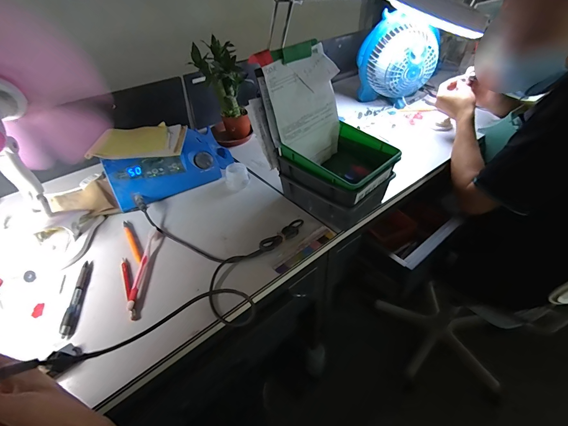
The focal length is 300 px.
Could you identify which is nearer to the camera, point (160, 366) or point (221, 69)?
point (160, 366)

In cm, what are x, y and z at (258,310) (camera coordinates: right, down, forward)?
(-4.4, 17.2, 52.2)

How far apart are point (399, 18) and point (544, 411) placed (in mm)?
1314

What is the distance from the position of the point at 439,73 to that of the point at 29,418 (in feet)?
4.810

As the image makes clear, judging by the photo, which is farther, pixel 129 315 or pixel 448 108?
pixel 448 108

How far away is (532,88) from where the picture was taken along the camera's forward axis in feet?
1.947

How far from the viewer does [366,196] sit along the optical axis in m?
0.522

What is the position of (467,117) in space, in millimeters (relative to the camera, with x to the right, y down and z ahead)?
(445, -231, 718)

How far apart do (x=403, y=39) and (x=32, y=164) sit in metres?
0.938

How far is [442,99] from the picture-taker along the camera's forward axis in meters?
0.750

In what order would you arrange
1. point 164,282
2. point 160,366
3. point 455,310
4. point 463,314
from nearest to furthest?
point 160,366
point 164,282
point 455,310
point 463,314

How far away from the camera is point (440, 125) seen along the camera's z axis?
840mm

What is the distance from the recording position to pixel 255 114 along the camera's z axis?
53.1 centimetres

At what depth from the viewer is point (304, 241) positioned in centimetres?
53.0

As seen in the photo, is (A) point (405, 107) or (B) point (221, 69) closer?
(B) point (221, 69)

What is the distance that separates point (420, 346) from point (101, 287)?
1.142m

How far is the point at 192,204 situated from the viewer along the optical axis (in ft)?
2.038

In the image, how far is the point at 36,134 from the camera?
1.684 feet

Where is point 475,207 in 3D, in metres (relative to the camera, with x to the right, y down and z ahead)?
(0.429, -0.012, 0.661)

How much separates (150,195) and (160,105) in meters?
0.294

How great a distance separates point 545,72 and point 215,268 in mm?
719

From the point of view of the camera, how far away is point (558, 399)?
955mm

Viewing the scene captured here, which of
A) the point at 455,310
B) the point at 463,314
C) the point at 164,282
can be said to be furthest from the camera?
the point at 463,314
